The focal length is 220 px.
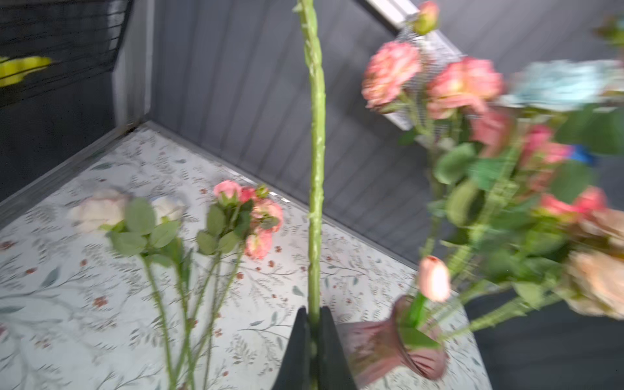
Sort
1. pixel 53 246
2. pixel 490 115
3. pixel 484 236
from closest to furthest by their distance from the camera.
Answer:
pixel 490 115 < pixel 484 236 < pixel 53 246

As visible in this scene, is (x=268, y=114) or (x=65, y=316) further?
(x=268, y=114)

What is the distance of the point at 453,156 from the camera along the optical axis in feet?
0.784

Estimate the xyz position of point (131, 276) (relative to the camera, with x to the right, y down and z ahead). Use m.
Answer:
(-0.291, 0.121, 0.350)

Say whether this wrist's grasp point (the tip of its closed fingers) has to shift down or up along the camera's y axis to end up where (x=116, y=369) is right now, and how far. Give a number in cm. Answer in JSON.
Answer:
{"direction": "down", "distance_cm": 16.3}

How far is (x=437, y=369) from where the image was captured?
28.8 cm

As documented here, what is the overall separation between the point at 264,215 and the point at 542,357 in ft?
2.777

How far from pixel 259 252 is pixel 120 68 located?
0.451 meters

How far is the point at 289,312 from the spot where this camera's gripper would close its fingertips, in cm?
39.6

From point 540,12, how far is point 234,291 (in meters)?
0.677

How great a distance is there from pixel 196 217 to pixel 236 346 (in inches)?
9.62

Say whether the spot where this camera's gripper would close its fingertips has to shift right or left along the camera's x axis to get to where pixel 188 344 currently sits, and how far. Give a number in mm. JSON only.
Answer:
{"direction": "left", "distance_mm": 190}

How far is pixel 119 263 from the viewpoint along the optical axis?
0.352 m

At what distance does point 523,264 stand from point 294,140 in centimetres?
47.5

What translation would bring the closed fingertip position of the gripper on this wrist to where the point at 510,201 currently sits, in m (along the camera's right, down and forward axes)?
(0.217, -0.045, 0.145)

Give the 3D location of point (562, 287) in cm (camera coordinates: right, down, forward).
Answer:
(32.4, 11.2, 28.2)

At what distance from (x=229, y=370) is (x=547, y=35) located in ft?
2.377

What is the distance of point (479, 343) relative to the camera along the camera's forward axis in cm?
74.7

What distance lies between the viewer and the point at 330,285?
0.538m

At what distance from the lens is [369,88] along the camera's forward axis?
0.282 meters

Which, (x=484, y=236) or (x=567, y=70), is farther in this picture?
(x=484, y=236)

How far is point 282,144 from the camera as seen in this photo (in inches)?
22.10

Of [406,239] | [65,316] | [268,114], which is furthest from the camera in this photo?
[406,239]

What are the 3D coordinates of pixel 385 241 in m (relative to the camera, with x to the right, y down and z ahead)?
(0.250, 0.149, 0.750)

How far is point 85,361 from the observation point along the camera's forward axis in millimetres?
278

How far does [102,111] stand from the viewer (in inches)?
18.13
